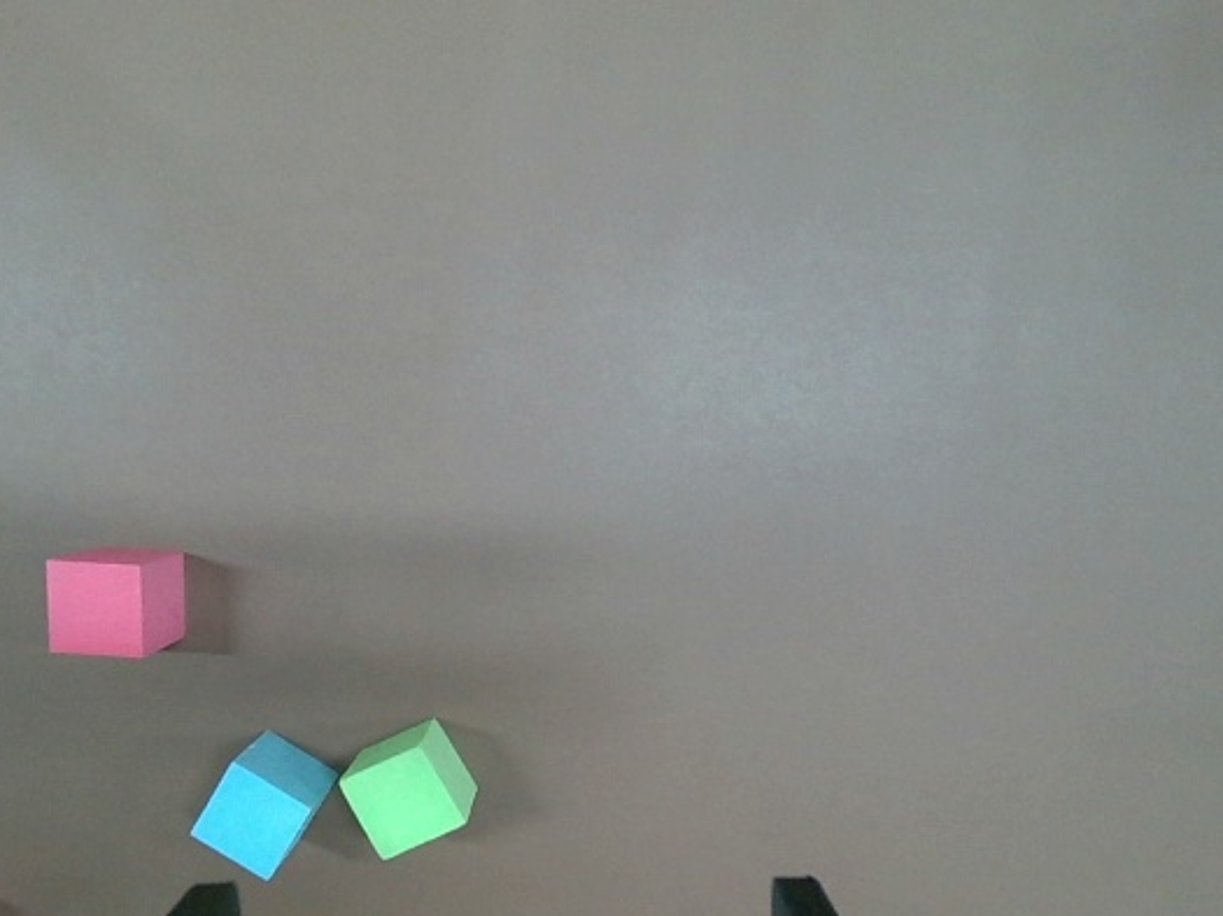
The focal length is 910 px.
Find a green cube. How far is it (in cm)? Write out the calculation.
Position in the image: (411, 791)
Edge pixels: (357, 815), (461, 763)
Apparent size = sqrt((461 - 357)^2 + (815 - 763)^2) = 116 px
True size ≈ 7.4 cm
Distance from the camera = focal length * true size / apparent size = 910 * 7.4 / 116 = 58.1 cm
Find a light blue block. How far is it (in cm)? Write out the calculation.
Position in the image: (271, 791)
Edge pixels: (229, 859), (298, 748)
Apparent size = sqrt((298 - 229)^2 + (859 - 748)^2) = 131 px
True size ≈ 8.1 cm
Distance from the camera = focal length * true size / apparent size = 910 * 8.1 / 131 = 56.3 cm
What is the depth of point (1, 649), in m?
0.62
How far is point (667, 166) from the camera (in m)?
0.56
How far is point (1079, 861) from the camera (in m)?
0.62
